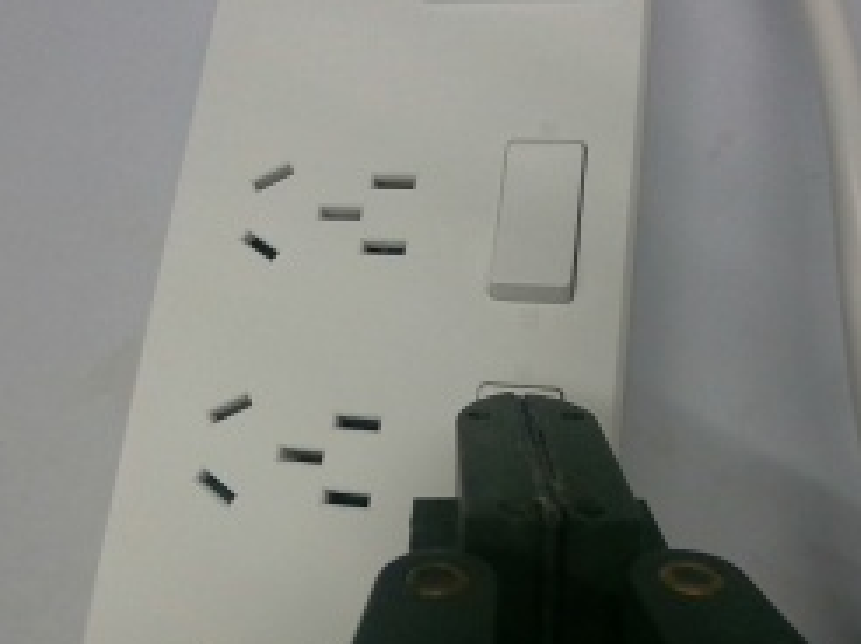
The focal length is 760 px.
### In this image, is the switch at (533,257) narrower than 3.3 centimetres? Answer in JSON.
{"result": true}

### What's the z-distance of the power strip at (397,264) from the camera? Report lengths in cm. No need to be exact. Answer in JSON.
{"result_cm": 13}

